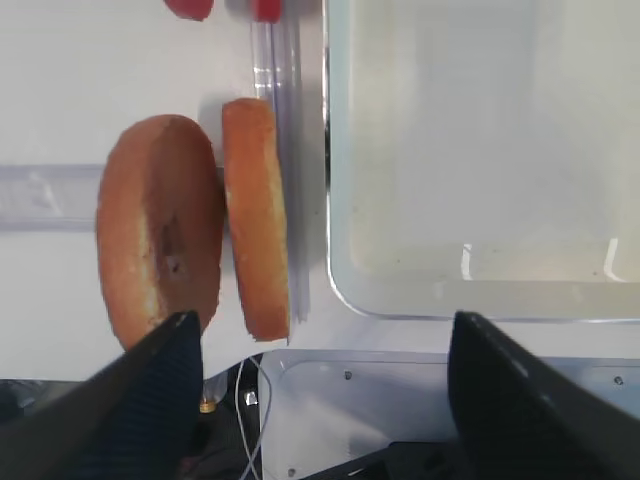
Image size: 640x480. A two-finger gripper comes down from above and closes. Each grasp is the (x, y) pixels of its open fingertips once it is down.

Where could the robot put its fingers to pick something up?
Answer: [[219, 224], [327, 213]]

